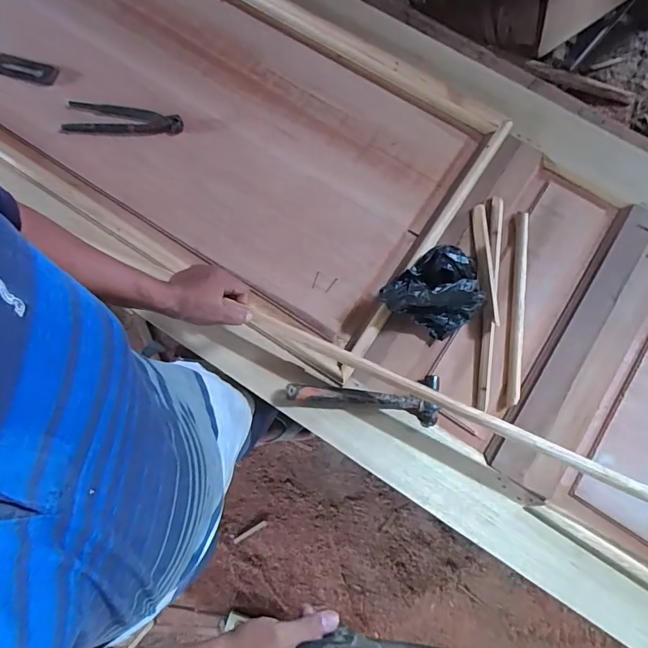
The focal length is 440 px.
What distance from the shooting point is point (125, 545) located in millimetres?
324

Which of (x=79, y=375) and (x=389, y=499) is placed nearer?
(x=79, y=375)

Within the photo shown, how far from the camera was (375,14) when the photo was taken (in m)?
0.931

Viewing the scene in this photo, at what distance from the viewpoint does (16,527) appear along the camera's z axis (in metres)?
0.235

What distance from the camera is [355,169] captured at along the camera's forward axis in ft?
2.750

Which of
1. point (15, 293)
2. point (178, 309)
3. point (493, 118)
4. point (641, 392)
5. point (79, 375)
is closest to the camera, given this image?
point (15, 293)

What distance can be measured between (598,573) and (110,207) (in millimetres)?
1022

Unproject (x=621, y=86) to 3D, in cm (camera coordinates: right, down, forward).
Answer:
(121.9, -97.6, 181.7)

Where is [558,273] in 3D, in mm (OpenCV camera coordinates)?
(414, -89, 782)

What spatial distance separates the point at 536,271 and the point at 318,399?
44.8cm

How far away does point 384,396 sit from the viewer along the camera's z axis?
27.86 inches

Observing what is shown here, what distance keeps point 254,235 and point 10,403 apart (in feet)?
1.931

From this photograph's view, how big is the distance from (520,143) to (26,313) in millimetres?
856

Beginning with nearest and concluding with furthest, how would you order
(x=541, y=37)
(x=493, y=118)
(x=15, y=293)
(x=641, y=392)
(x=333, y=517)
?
(x=15, y=293)
(x=641, y=392)
(x=493, y=118)
(x=333, y=517)
(x=541, y=37)

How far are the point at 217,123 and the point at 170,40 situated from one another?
0.234 m

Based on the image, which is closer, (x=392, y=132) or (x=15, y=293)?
(x=15, y=293)

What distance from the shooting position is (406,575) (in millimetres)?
1422

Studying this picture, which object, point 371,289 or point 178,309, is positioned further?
point 371,289

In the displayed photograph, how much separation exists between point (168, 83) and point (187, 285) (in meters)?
0.509

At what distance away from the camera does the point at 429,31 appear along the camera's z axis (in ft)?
3.127

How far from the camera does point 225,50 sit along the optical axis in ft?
2.973

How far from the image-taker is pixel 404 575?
4.668ft

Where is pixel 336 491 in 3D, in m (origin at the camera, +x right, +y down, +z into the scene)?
(0.041, 0.562, 1.486)
